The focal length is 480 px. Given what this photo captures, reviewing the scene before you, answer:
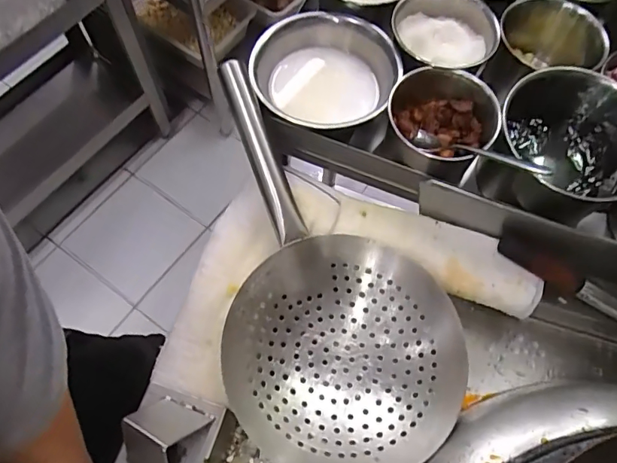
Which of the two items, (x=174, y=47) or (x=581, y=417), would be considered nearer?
(x=581, y=417)

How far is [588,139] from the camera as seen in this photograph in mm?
510

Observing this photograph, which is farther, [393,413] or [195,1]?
[195,1]

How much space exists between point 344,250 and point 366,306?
67mm

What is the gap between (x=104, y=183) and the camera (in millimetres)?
1437

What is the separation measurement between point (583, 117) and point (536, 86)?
62 mm

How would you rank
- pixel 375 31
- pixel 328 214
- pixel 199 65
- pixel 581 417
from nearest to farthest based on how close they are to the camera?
pixel 581 417
pixel 328 214
pixel 375 31
pixel 199 65

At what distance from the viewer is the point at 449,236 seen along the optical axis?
1.708ft

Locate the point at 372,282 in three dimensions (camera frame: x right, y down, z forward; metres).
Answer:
(0.070, 0.056, 0.522)

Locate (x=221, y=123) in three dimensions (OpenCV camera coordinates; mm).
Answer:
(-259, -322, 1415)

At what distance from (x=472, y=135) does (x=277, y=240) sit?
0.813 feet

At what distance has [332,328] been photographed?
1.703ft

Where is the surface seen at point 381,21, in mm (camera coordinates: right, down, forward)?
(85, -243, 549)

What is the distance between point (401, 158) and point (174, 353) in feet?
1.019

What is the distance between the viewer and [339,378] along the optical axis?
19.52 inches

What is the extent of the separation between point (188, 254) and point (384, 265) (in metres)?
0.910

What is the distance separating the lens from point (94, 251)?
1.344 m

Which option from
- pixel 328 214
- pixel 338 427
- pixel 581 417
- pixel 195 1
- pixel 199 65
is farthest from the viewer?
pixel 199 65

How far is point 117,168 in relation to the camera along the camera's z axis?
1.440 m

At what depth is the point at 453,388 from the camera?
1.503ft

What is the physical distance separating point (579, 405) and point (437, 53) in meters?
0.386

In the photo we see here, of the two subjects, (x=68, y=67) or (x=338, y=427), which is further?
(x=68, y=67)

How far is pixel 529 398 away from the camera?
0.452 m
